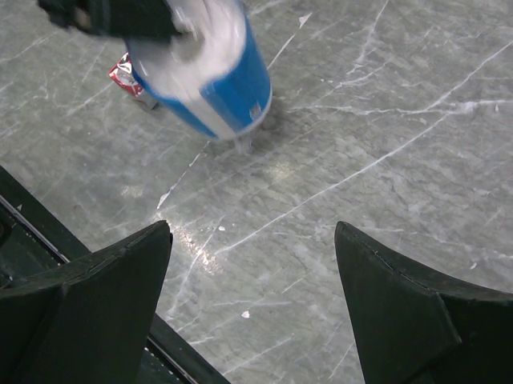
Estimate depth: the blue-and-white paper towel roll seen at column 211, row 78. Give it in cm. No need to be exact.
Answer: 25 cm
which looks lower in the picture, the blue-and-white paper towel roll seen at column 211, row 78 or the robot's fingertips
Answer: The robot's fingertips
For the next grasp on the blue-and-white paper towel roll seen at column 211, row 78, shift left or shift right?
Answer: Left
